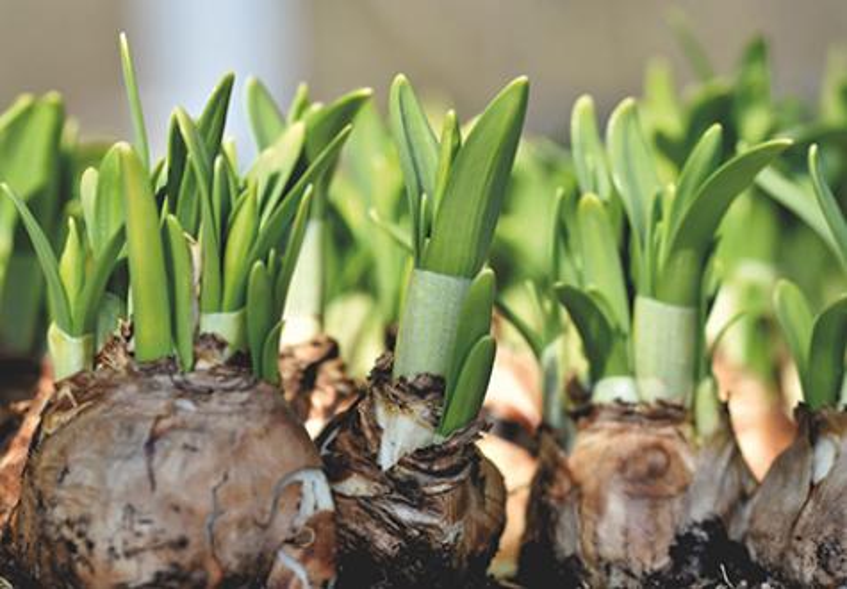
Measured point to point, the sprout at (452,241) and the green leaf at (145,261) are 60 mm apart.
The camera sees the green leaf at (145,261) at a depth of 364 mm.
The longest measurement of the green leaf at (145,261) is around 41 mm.
